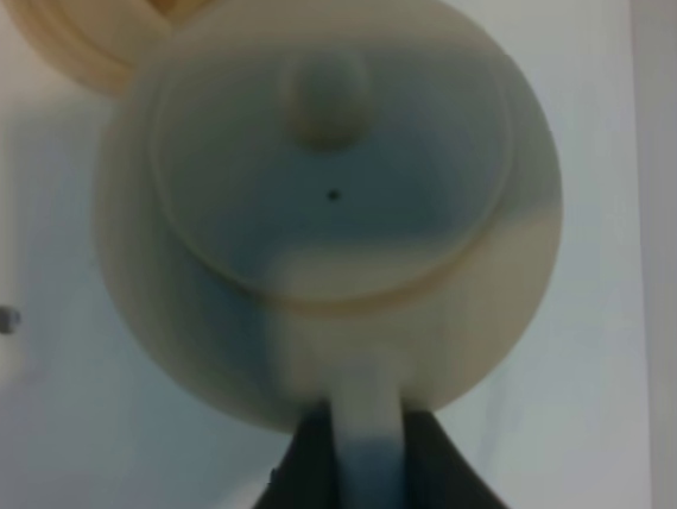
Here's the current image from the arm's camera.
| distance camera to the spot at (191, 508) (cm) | 24.4 |
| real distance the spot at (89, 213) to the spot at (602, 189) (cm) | 29.5 |
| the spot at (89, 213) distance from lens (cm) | 20.8 |
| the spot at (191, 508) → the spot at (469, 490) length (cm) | 17.6 |
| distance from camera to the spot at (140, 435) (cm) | 22.8 |
